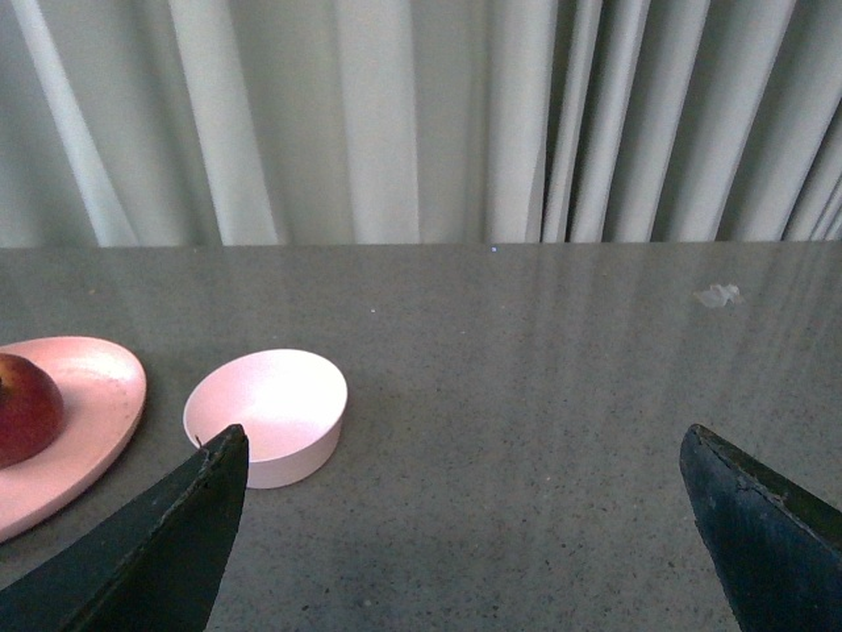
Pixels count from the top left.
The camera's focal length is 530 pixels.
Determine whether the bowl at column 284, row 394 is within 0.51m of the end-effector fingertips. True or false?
true
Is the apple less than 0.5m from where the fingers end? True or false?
true
